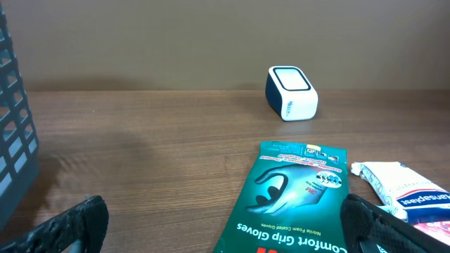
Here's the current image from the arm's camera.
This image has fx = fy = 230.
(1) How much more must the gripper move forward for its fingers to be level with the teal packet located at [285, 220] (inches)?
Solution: ~4.7 inches
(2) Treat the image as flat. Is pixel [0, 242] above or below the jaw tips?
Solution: Below
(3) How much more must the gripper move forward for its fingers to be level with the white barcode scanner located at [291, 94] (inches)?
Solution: ~15.6 inches
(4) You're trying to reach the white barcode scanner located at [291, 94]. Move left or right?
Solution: Right
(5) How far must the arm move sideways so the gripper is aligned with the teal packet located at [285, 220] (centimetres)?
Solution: Right by 6.9 centimetres
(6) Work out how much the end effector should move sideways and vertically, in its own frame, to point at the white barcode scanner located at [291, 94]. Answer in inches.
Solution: Right by 5.4 inches and down by 3.1 inches
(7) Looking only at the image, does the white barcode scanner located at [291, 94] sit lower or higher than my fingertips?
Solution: Higher
